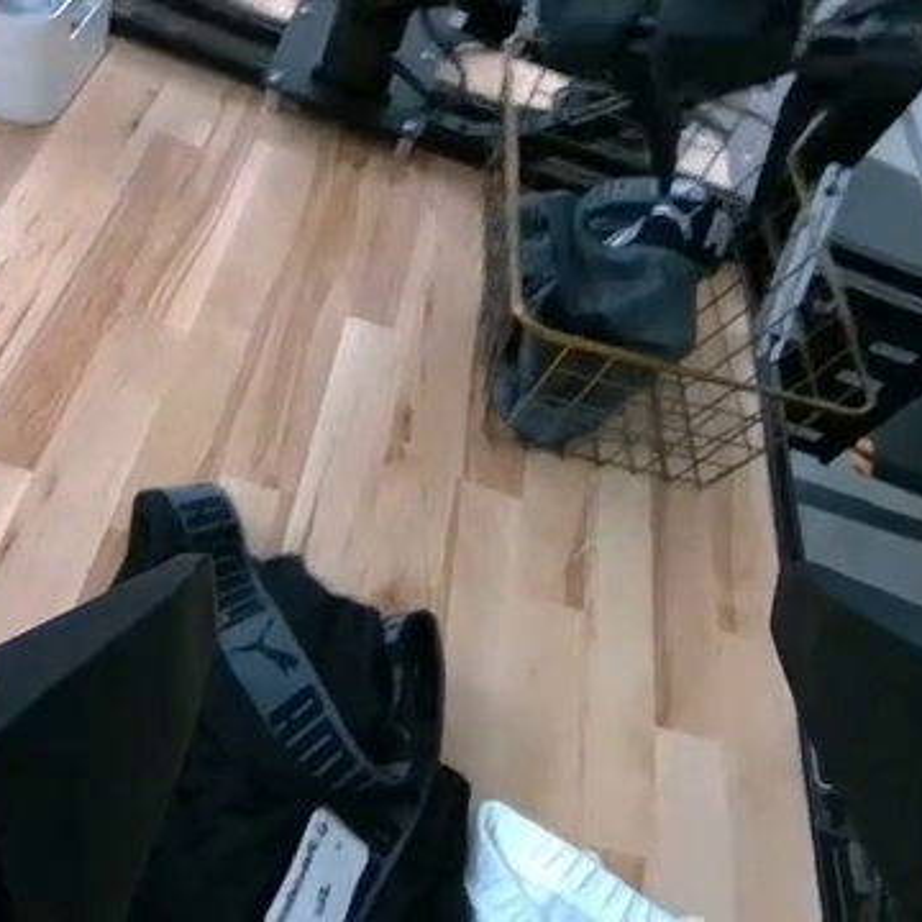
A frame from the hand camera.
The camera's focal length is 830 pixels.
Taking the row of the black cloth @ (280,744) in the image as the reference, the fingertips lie above it.
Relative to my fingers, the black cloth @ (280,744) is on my left.
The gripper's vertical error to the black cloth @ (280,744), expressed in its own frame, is 7 inches down.
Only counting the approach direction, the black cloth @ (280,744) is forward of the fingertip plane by 8 inches.
